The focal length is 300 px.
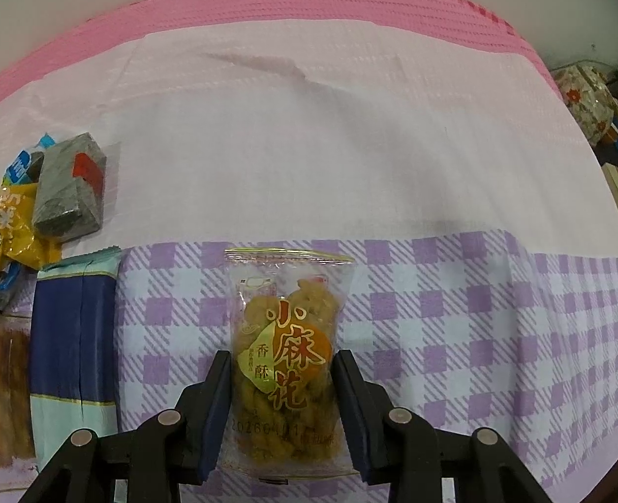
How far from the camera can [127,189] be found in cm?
15.8

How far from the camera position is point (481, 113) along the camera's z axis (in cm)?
19.7

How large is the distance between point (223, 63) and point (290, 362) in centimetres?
22.6

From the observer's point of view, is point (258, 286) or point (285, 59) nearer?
point (258, 286)

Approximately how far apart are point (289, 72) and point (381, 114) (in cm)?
7.6

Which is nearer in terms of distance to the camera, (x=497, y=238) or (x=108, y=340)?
(x=108, y=340)

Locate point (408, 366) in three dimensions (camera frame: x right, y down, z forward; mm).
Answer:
(47, 52, 129)

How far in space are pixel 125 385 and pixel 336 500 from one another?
11.5 cm

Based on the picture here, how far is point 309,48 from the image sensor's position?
214 millimetres

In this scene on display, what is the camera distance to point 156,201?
0.156m

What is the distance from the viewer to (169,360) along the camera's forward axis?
0.408 feet

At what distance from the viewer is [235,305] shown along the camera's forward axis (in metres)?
0.111

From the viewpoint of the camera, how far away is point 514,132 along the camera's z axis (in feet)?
0.635

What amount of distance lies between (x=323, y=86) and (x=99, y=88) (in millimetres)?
204

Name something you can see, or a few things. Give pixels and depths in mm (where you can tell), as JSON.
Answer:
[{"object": "dark blue pack", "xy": [73, 342], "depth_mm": 108}, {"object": "clear snack bag", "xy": [290, 352]}]

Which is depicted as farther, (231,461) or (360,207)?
(360,207)

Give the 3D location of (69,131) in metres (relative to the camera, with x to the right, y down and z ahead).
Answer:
(-0.197, -0.108, 0.182)

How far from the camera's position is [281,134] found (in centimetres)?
17.4
